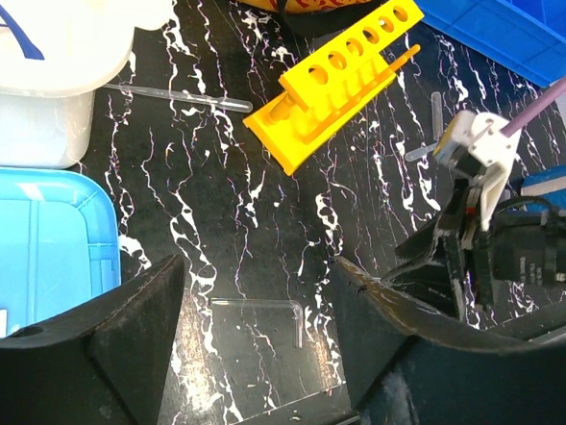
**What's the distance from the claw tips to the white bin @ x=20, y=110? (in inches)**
6.5

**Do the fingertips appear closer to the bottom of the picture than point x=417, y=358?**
no

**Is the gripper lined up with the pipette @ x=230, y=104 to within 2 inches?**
no

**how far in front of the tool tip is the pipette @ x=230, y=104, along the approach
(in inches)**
10.8

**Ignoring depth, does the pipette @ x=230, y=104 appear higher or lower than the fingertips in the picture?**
higher

